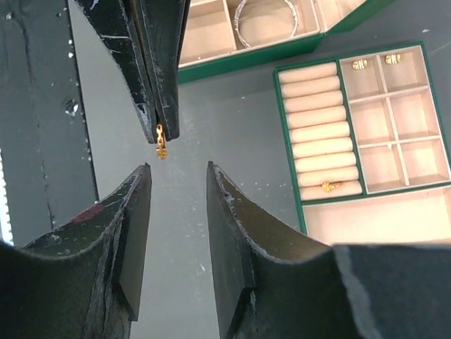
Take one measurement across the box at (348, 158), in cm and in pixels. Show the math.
Physical size ≈ 15.8 cm
Opposite edges: (290, 170), (445, 141)
Size in the image = √((445 - 290)² + (170 - 141)²) = 158 px
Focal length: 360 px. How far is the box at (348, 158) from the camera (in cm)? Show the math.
Distance from the camera = focal length · physical size / size in the image = 360 · 15.8 / 158 = 36.0 cm
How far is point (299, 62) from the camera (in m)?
0.38
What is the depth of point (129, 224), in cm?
8.9
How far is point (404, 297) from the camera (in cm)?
3.1
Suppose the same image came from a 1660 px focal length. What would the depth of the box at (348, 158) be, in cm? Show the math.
Distance from the camera = focal length · physical size / size in the image = 1660 · 15.8 / 158 = 166.0 cm
